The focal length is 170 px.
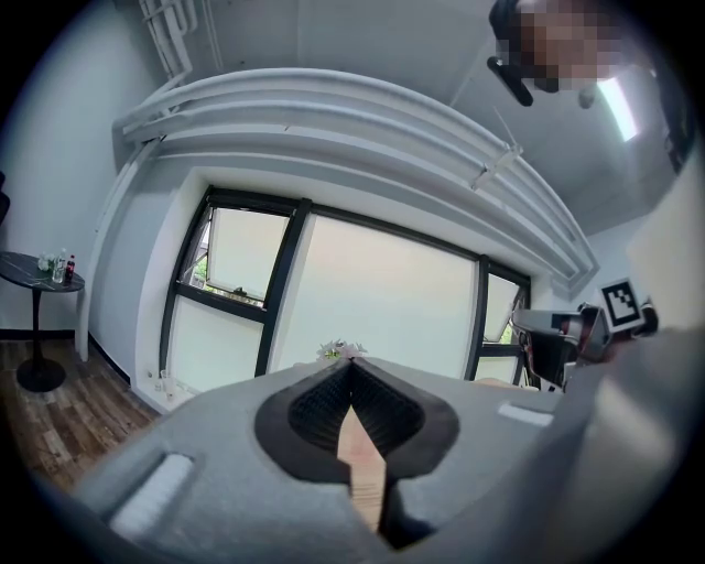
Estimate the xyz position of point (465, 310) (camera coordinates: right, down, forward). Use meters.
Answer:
(1.000, 0.270, 1.315)

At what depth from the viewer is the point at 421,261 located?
4.310ft

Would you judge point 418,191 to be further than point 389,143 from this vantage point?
Yes

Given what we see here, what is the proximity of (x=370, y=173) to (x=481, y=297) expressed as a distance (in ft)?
4.510

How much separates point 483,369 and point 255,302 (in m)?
2.132

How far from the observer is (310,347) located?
43.47 inches

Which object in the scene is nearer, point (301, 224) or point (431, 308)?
point (301, 224)

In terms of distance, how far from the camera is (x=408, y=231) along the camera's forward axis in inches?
50.20

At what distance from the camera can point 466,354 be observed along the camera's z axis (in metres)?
1.251

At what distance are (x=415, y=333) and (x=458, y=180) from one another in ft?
3.770

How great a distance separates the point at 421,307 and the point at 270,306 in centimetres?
110.1

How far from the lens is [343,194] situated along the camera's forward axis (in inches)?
40.17

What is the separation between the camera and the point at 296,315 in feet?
3.690

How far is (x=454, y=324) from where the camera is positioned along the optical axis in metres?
1.280

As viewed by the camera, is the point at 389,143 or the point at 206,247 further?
the point at 206,247

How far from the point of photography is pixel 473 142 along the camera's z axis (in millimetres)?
598

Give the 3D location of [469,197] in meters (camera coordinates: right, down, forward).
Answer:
(0.866, -0.613, 1.019)

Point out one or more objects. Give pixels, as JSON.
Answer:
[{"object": "small round side table", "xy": [38, 274]}]
